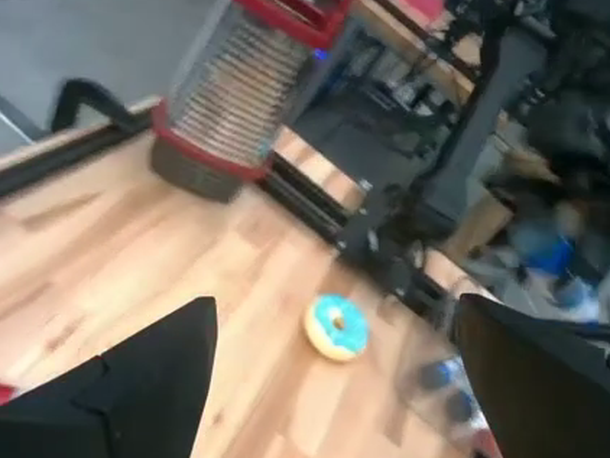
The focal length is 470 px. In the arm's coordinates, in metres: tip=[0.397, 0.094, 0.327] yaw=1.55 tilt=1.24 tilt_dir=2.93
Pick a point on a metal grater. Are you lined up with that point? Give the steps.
Metal grater: at (276, 19)
Spot straight below the gripper: below the image
Error right in the image ~ -0.002 m
Error up in the image ~ 0.417 m
Image right, in the arm's axes = (cos(yaw), sin(yaw)) = (cos(1.55), sin(1.55)) = (0.021, 1.000)
Image up, in the arm's axes = (-sin(yaw), cos(yaw)) = (-1.000, 0.021)
Move = error right * image right + error up * image up = -0.002 * (0.021, 1.000) + 0.417 * (-1.000, 0.021) = (-0.417, 0.007) m
New position = tip + move = (0.397, 0.094) + (-0.417, 0.007) = (-0.020, 0.101) m
Distance to move = sqrt((-0.417)**2 + 0.007**2) = 0.417 m
Lined up (within 0.02 m)? 0.417 >= 0.02, so no
